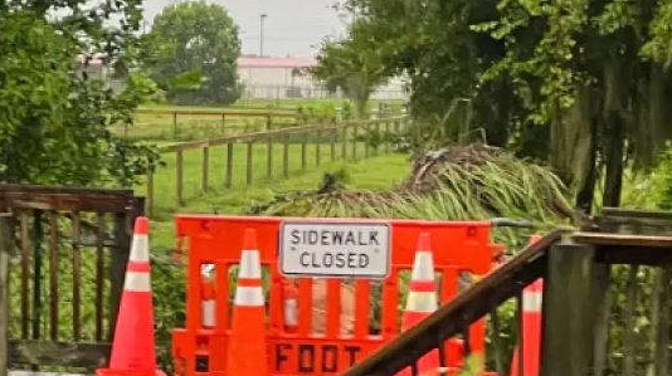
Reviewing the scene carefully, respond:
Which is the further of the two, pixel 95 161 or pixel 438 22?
pixel 438 22

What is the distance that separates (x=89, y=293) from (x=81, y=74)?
167cm

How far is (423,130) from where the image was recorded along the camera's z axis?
706 inches

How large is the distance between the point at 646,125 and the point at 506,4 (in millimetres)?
2329

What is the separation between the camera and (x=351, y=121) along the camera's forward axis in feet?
102

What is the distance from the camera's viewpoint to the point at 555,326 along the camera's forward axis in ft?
15.2

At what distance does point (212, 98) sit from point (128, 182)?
5939 centimetres

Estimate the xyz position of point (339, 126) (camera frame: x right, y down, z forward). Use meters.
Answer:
(0.08, -1.48, 30.12)

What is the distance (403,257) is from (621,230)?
3.91 feet

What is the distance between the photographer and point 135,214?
6772 mm

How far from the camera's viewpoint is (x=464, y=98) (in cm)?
1721

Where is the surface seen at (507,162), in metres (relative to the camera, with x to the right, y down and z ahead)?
(1.65, -0.24, 11.97)

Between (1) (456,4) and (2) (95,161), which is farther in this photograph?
(1) (456,4)

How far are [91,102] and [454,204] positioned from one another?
11.1 feet

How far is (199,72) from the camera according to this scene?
10.2 meters

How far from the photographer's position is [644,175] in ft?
46.3

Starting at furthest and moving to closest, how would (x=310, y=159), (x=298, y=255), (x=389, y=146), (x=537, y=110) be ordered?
(x=310, y=159)
(x=389, y=146)
(x=537, y=110)
(x=298, y=255)

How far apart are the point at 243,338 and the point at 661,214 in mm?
2206

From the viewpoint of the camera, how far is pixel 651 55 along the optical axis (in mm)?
14020

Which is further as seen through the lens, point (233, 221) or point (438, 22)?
point (438, 22)

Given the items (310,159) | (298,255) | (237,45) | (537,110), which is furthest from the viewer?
(237,45)

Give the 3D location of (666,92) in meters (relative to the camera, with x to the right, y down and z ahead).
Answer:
(4.13, -1.20, 15.61)

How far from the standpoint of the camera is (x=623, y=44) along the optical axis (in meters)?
15.5
